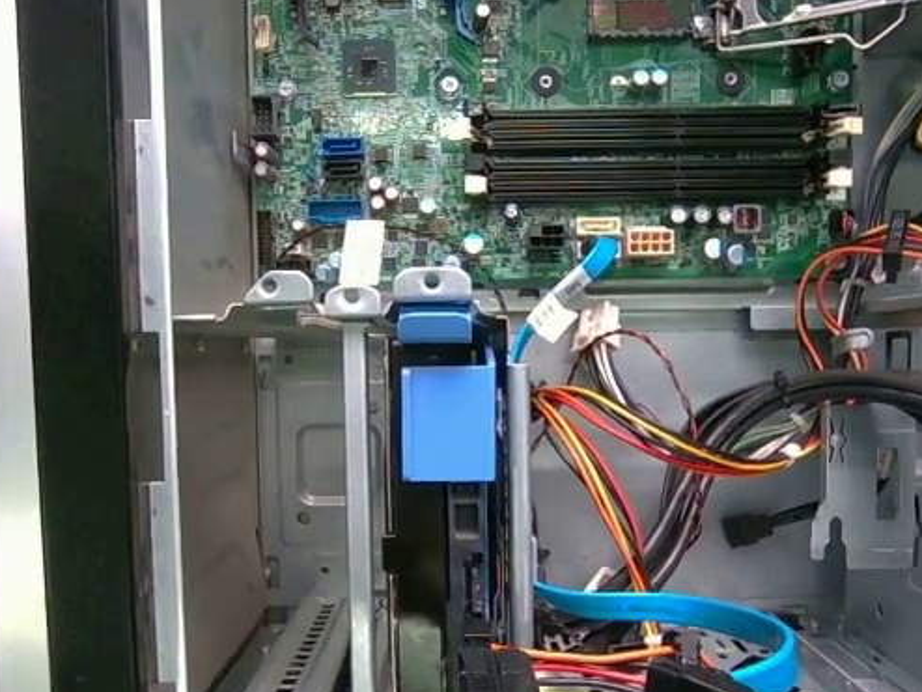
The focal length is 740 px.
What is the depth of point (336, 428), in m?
0.323
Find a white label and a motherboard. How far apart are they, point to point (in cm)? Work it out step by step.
White label: at (361, 271), depth ~ 24.2 cm
Motherboard: at (514, 99), depth ~ 30.0 cm
Gap across the image ~ 9.7 cm
Depth gap = 30.0 - 24.2 = 5.8 cm
Total distance = sqrt(gap across the image**2 + depth gap**2) = sqrt(9.7**2 + 5.8**2) = 11.3 cm
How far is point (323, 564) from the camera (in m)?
0.325
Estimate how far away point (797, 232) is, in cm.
30.2
